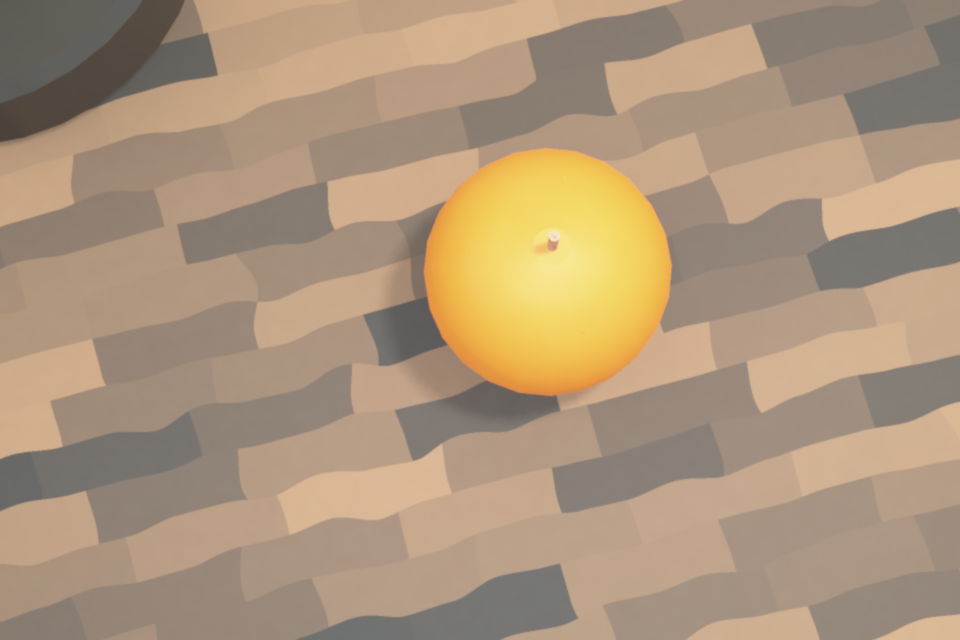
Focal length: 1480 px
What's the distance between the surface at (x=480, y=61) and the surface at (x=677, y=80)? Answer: 56 millimetres
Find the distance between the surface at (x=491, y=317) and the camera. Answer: 353 millimetres
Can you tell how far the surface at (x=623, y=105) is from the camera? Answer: 416 millimetres
